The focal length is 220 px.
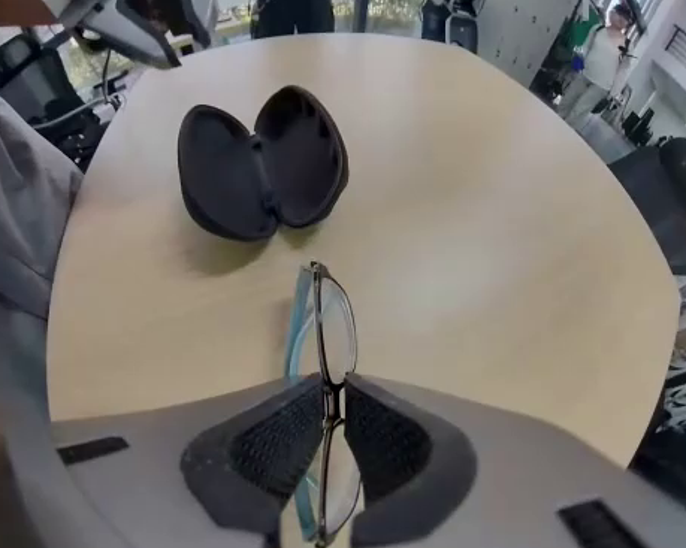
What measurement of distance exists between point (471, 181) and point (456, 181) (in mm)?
22

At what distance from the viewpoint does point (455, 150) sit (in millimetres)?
263

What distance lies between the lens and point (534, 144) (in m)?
0.30

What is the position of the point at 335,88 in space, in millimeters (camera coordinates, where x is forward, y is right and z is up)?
(297, -11, 297)

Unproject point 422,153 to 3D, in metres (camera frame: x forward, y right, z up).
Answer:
(0.258, 0.102, 0.154)

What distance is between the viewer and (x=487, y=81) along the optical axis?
0.36 meters

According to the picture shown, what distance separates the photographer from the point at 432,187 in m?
0.24

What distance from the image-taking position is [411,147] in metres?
0.26

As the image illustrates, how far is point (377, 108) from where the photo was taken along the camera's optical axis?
11.22 inches

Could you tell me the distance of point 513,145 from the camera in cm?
28.4

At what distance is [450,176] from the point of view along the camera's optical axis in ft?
0.81

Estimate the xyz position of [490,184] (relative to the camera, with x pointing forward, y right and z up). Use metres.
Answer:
(0.248, 0.191, 0.113)

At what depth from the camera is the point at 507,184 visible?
0.25 m

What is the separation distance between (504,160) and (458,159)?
87 mm
